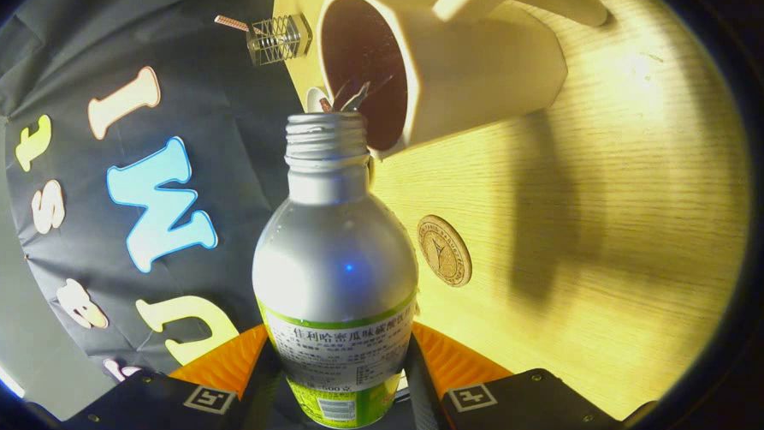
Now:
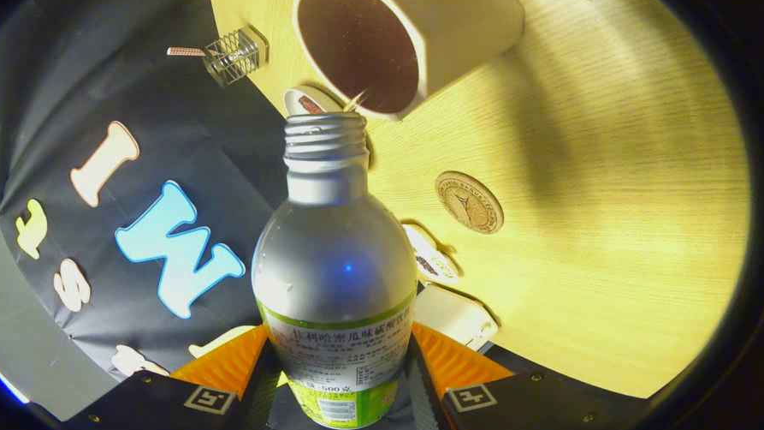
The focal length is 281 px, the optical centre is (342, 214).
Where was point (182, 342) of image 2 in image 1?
[132, 293]
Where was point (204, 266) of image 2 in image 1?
[179, 228]
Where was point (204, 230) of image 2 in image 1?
[192, 194]
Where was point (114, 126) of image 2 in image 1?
[145, 71]
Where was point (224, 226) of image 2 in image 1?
[212, 195]
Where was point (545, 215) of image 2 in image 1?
[510, 287]
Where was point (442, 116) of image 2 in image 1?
[445, 160]
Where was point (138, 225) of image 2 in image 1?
[132, 169]
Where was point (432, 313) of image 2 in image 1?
hidden
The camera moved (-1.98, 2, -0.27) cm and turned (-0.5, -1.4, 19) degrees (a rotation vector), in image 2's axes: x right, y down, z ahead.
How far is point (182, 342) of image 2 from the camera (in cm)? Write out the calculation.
In image 1: (132, 293)
Lens distortion: too large to triangulate
Depth by eye: about 67.0 cm
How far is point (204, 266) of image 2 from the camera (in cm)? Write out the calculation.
In image 1: (179, 228)
Lens distortion: too large to triangulate
Depth by eye: about 67.1 cm
